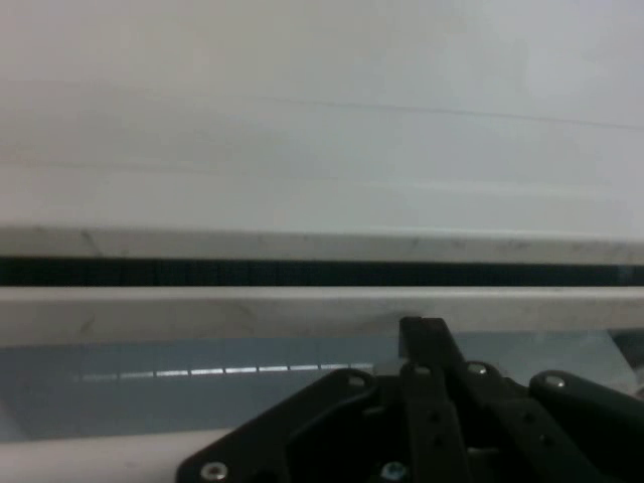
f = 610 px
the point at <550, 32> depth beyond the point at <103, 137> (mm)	90
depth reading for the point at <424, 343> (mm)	155
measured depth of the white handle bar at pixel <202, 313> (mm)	176
